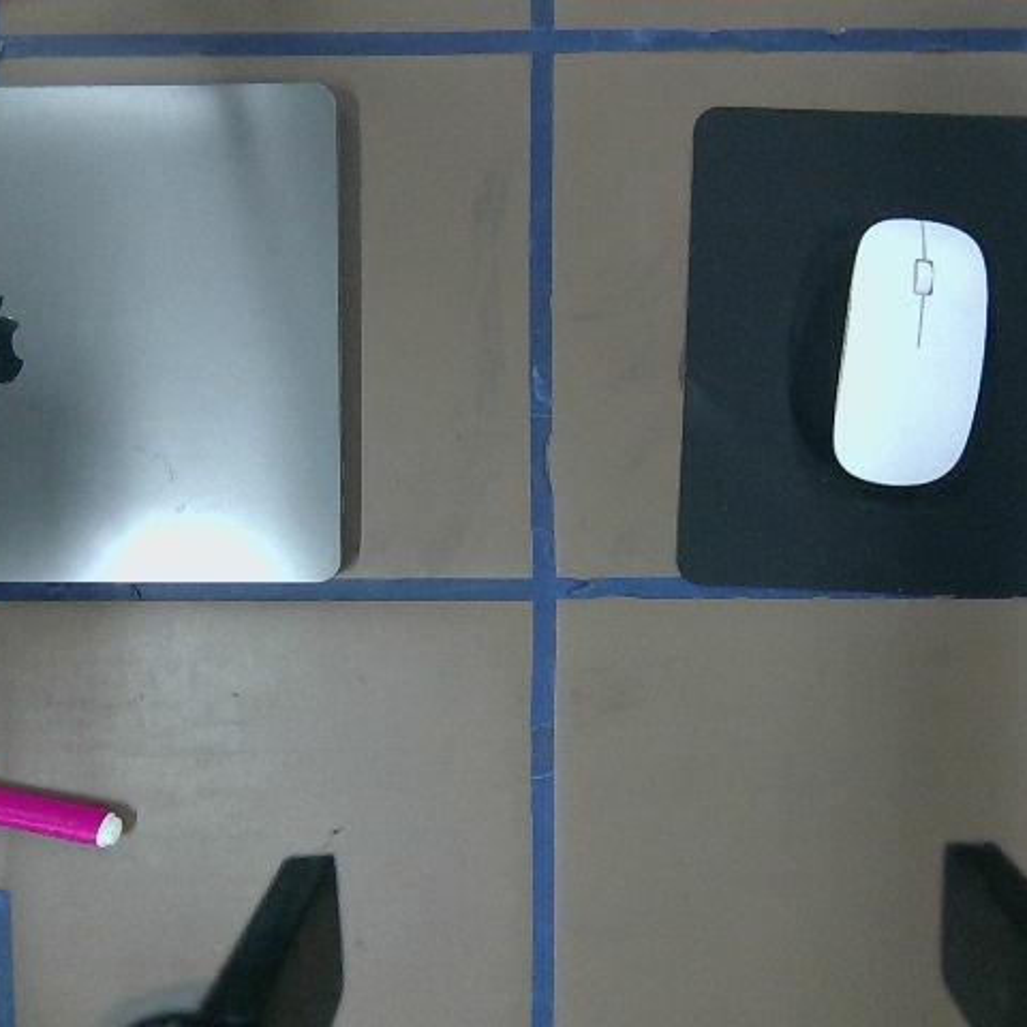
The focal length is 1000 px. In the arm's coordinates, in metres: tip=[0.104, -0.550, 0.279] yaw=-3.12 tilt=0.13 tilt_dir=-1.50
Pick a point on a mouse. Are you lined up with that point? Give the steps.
Mouse: pixel (910, 375)
Where the gripper would land: (594, 656)
Error right in the image ≈ 0.133 m
Error up in the image ≈ 0.118 m
Image right, in the arm's axes = (cos(yaw), sin(yaw)) = (cos(-3.12), sin(-3.12)) = (-1.000, -0.022)
Image up, in the arm's axes = (-sin(yaw), cos(yaw)) = (0.022, -1.000)
Move = error right × image right + error up × image up = 0.133 × (-1.000, -0.022) + 0.118 × (0.022, -1.000) = (-0.130, -0.121) m
New position = tip + move = (0.104, -0.550) + (-0.130, -0.121) = (-0.026, -0.671) m
Distance to move = √((-0.130)² + (-0.121)²) = 0.178 m
Lined up (within 0.02 m)? 0.178 ≥ 0.02, so no
